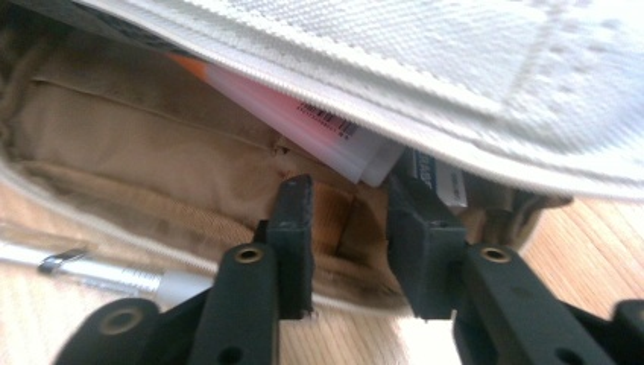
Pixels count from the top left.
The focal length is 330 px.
the depth at the spot at pixel (x=342, y=46) in centimeters? Roughly is fine. Say it as you would aloud.
Answer: Seven centimetres.
The spot at pixel (x=565, y=169) is how far from the camera in centimeters? Roughly is fine. Say it as you would aloud.
Answer: Six centimetres.
Say how far the spot at pixel (x=451, y=238) is from the spot at pixel (x=207, y=146). Use centimeters. Roughly is fine. Say it as you would aloud.
Answer: Ten centimetres.
